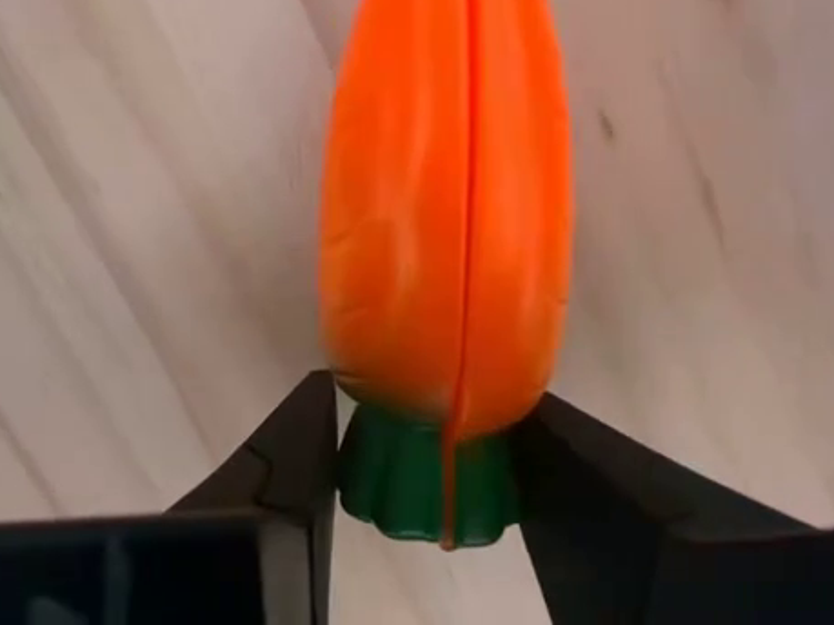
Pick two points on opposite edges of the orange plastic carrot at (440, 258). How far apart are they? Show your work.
True span: about 3.3 cm
Edges: (321, 256), (571, 262)
Span in pixels = sqrt((571 - 321)^2 + (262 - 256)^2) = 250 px
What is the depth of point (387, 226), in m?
0.074
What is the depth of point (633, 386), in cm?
11.8
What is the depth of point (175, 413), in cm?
12.3
